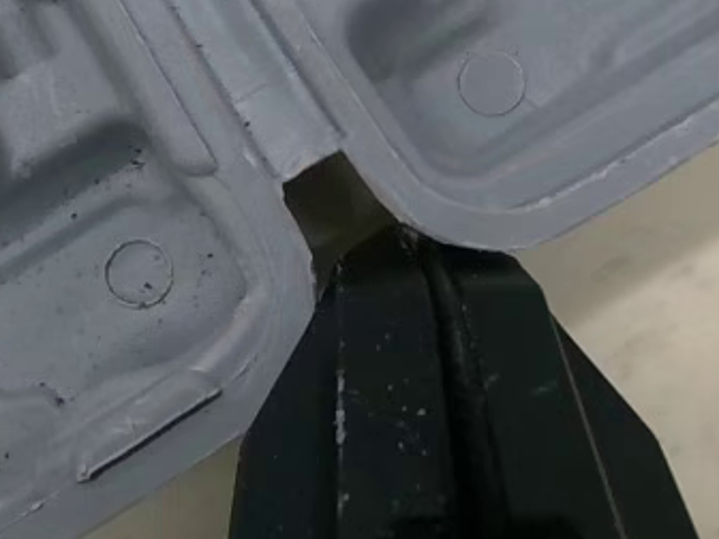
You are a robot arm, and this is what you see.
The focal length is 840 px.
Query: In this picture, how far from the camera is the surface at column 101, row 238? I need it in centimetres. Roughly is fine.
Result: 10
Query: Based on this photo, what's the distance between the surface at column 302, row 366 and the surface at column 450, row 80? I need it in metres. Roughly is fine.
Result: 0.04
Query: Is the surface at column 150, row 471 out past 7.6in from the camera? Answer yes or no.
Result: no
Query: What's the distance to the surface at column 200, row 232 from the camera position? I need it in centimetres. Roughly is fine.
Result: 10
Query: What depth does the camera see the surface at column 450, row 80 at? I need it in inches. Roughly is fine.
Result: 4
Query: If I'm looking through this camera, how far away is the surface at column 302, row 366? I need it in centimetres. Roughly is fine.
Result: 7
